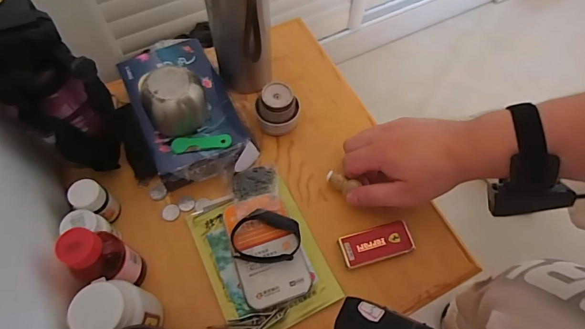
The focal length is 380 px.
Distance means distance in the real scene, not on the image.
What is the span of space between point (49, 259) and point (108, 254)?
0.047 m

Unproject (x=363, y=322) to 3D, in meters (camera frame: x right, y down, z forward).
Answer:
(0.052, 0.116, 0.279)

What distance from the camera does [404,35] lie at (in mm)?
1220

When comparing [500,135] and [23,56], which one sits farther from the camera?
[500,135]

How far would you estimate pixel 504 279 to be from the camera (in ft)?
1.452

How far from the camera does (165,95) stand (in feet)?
1.213

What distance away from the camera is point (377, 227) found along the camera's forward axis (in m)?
0.407

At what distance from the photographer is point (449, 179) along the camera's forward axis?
364 millimetres

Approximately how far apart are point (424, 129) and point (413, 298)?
0.170m

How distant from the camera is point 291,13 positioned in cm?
93.1

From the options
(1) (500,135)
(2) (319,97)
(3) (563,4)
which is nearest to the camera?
(1) (500,135)

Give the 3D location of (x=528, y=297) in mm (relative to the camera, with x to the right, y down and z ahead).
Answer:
(248, 140, 402)

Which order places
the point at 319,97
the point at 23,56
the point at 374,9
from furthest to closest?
the point at 374,9, the point at 319,97, the point at 23,56

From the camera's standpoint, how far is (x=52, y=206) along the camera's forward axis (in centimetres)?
37.1

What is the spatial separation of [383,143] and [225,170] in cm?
17.1

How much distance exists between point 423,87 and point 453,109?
4.59 inches

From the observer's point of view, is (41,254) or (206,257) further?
(206,257)

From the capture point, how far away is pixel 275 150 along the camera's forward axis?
454 millimetres

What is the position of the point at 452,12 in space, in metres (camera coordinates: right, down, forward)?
(0.524, -0.499, 1.251)

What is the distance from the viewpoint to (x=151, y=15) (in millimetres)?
742

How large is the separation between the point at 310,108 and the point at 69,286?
318 mm

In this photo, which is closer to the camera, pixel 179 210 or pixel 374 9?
pixel 179 210

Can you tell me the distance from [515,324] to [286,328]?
244 millimetres
